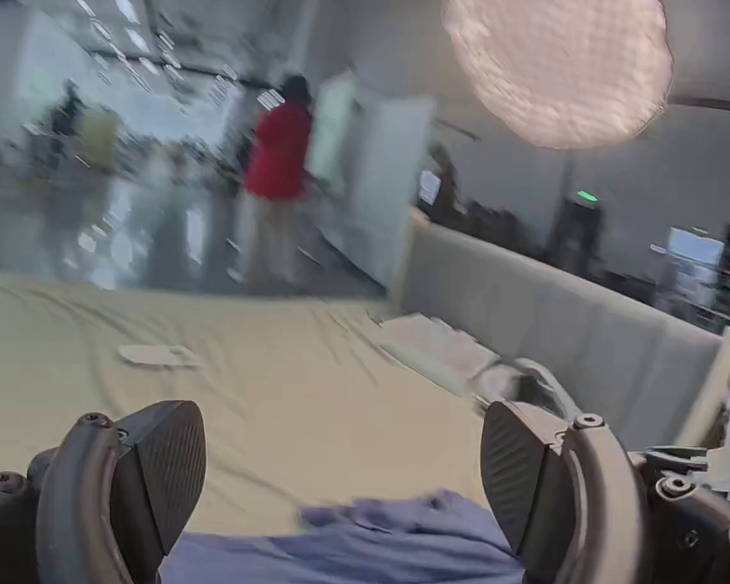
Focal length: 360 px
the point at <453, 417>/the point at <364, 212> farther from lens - the point at <364, 212>
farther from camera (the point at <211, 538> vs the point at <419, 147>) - the point at <419, 147>
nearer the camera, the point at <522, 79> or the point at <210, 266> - the point at <522, 79>
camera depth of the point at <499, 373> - 90.1 cm
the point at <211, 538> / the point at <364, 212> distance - 361.3 cm
